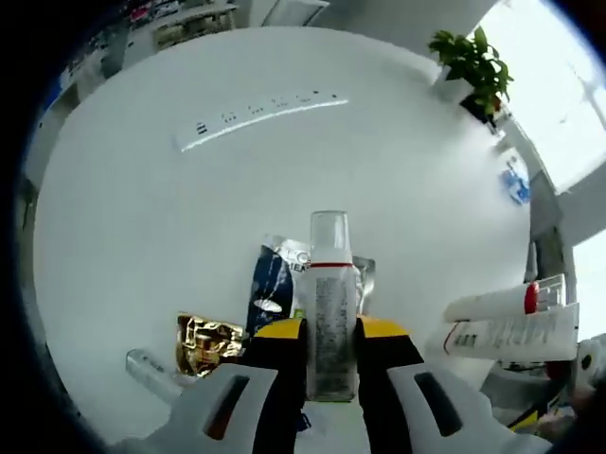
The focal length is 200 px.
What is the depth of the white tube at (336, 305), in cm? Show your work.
Real size ≈ 2.4 cm
Opposite edges: (308, 307), (355, 305)
Apparent size = sqrt((355 - 308)^2 + (307 - 305)^2) = 47 px
Depth = focal length * real size / apparent size = 200 * 2.4 / 47 = 10.2 cm
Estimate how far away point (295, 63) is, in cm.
31.9
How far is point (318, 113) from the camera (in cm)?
26.9
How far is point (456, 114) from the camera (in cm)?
50.2
